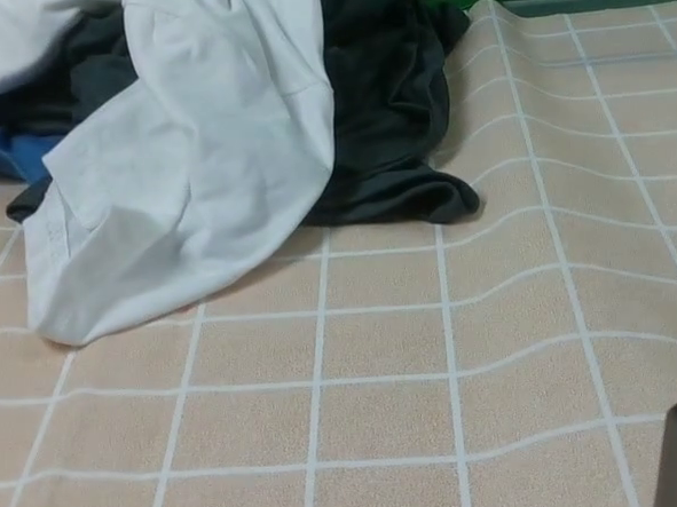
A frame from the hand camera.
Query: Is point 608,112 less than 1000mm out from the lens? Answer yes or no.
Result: yes
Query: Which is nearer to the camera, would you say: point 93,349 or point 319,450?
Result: point 319,450
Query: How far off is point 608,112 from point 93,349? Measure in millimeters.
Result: 270mm
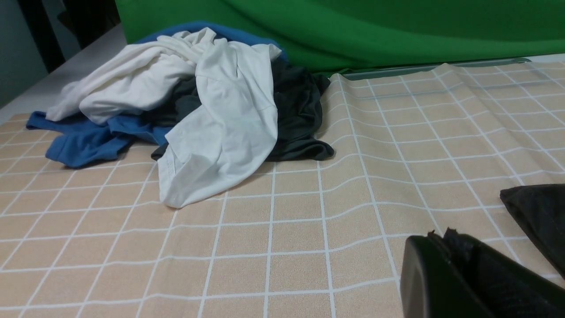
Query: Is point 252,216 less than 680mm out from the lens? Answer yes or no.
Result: yes
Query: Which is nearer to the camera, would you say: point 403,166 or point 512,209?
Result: point 512,209
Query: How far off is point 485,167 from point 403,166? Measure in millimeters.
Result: 77mm
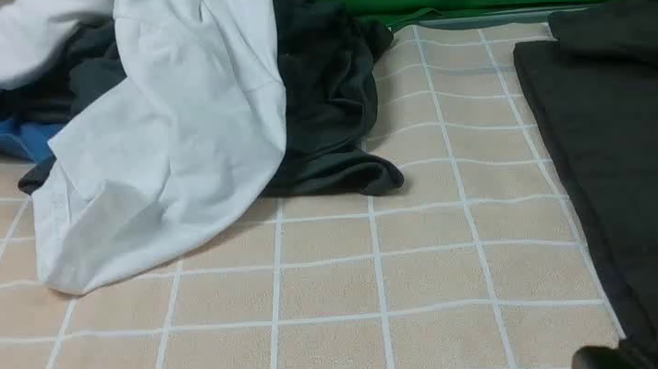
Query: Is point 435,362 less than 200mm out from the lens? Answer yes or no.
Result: no
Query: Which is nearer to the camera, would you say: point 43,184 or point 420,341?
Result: point 420,341
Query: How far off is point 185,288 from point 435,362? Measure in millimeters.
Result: 124mm
